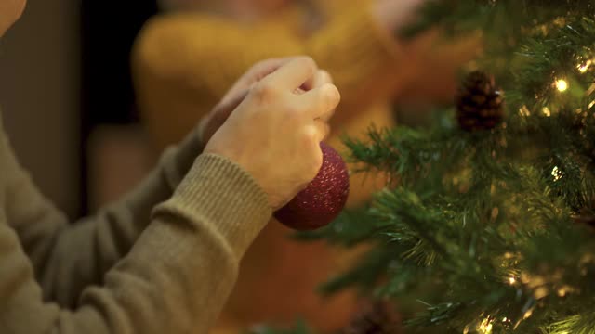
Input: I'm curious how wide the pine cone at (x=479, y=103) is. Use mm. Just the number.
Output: 44
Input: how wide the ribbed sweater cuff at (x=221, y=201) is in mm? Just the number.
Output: 77
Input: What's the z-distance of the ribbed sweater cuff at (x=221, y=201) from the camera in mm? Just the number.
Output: 896
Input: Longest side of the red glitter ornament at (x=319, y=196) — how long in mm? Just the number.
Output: 71
